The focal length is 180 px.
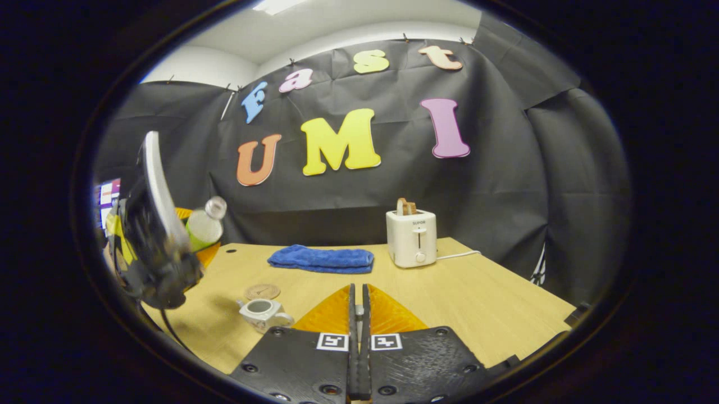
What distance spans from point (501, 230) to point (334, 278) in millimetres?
677

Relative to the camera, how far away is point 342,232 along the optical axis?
75.9cm

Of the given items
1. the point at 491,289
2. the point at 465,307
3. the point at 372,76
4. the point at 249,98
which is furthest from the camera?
the point at 249,98

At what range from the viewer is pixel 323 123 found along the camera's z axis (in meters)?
0.782

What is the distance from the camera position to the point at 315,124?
79.1cm

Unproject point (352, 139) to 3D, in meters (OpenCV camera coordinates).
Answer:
(-0.042, -0.334, 0.745)

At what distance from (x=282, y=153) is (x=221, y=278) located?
71.7 cm

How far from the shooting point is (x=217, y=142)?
2.946 feet

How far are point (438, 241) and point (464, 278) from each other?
0.335m

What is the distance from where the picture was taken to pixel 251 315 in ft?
0.555

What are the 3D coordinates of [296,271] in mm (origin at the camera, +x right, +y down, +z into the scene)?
(-197, 225, 487)

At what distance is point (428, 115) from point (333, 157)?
1.526 ft

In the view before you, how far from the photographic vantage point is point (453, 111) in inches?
22.58

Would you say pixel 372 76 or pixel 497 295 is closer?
pixel 497 295

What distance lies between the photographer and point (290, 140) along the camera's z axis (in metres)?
0.821

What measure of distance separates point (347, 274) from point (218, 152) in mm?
1215

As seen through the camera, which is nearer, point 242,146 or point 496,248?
point 496,248

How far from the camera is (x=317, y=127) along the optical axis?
0.788m

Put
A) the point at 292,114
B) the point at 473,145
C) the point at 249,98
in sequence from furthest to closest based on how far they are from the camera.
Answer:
the point at 249,98, the point at 292,114, the point at 473,145

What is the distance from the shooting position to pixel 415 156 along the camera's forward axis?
2.167 ft

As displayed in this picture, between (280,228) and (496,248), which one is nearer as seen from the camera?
(496,248)

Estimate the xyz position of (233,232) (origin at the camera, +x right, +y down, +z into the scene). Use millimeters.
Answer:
(-779, 180, 876)

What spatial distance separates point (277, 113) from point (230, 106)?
0.634 meters
